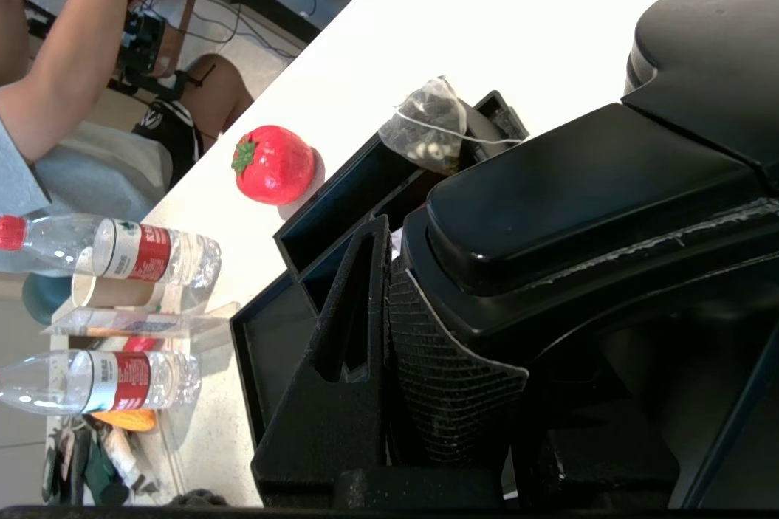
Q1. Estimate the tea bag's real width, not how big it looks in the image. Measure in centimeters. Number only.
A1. 4.4

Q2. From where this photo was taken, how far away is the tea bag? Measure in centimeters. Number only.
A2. 26.3

